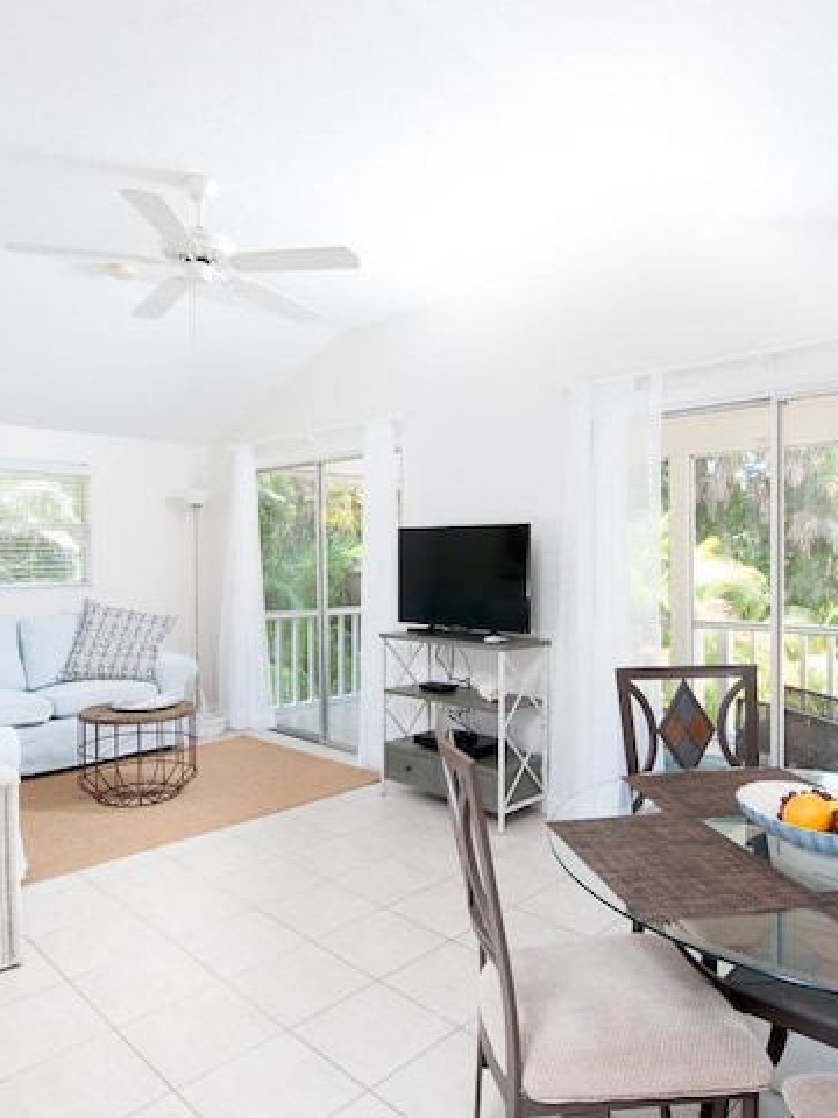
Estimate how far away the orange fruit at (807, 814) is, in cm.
160.4
